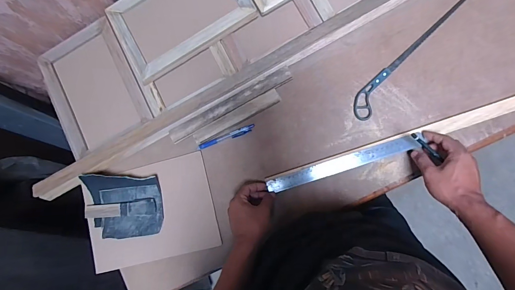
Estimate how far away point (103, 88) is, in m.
0.669
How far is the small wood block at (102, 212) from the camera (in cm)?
66.0
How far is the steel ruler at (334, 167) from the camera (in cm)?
60.1
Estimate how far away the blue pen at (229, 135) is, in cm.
64.2
